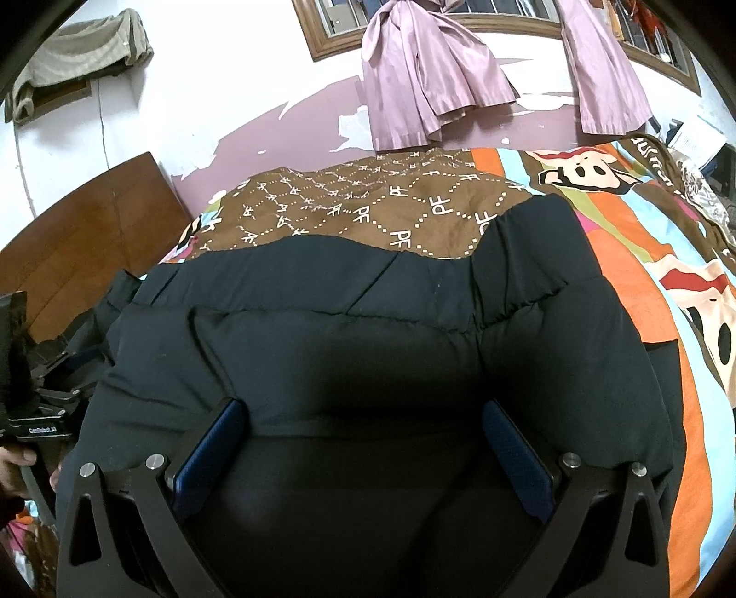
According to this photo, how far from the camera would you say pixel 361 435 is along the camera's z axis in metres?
0.121

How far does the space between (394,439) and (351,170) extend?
0.806m

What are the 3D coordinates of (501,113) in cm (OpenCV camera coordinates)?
(45.2, -68.1, 66.3)

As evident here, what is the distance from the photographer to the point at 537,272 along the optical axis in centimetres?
11.5

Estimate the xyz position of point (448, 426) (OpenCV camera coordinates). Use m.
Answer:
(0.040, 0.050, 0.123)

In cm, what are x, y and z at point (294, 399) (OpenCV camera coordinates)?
(-3.2, 3.7, 12.5)

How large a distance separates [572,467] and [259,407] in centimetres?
13.0

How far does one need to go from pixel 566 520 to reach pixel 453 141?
1.005 meters

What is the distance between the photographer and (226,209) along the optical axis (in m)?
0.700

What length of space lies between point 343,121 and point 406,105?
9.70 inches

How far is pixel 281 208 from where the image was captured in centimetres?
62.7

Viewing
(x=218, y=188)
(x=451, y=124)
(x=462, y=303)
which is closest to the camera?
(x=462, y=303)

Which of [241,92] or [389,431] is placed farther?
[241,92]

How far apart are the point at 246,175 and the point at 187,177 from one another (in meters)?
0.346

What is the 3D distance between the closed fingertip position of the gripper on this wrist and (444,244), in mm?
220

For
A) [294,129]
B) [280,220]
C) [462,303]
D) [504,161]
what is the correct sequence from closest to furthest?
1. [462,303]
2. [280,220]
3. [504,161]
4. [294,129]

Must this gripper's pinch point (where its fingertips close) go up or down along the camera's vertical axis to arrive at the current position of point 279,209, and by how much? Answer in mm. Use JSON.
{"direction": "up", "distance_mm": 306}

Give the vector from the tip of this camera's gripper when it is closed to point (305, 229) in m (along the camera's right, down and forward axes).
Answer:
(-0.089, -0.173, 0.276)

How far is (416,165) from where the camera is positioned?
0.656m

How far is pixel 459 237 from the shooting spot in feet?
0.949

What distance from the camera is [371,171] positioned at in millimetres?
701

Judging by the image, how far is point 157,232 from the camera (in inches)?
36.91

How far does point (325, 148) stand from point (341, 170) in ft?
0.716

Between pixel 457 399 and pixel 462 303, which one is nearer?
pixel 457 399

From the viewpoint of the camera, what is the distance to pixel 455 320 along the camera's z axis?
14.4cm

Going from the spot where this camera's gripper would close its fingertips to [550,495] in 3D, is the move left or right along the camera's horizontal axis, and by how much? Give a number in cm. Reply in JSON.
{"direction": "right", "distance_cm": 4.9}

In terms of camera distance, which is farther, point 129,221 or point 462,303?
point 129,221
